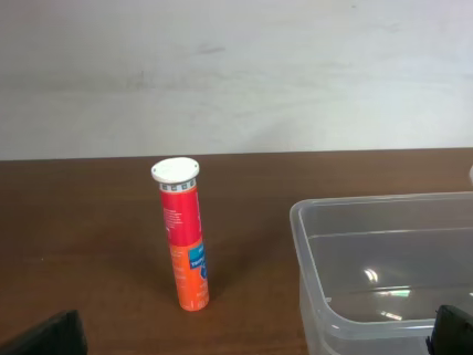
Operator: Camera-to-container seen at (401,254) range? In mm, please. A rough figure will do. Tell me briefly.
Robot: About 323 mm from the camera.
Operator: In which lateral direction, left or right, does the container seen at (401,254) sit relative to the gripper? Tell me briefly.
Robot: Going by the photo, right.
Operator: Is the white cap seen at (174,170) positioned less than 80 mm from the arm's fingertips? (Y/N)
Robot: N.
